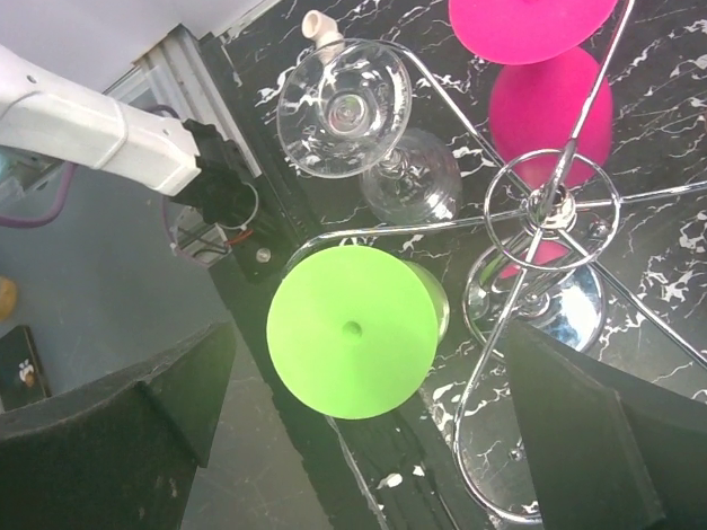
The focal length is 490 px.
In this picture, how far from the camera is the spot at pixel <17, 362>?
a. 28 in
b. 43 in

a

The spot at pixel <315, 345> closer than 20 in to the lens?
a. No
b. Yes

b

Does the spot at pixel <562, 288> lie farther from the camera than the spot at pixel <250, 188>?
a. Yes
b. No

b

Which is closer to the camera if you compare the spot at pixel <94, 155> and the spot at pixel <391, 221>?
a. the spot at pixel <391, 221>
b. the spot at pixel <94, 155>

a

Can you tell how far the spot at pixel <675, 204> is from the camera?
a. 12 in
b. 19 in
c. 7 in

b

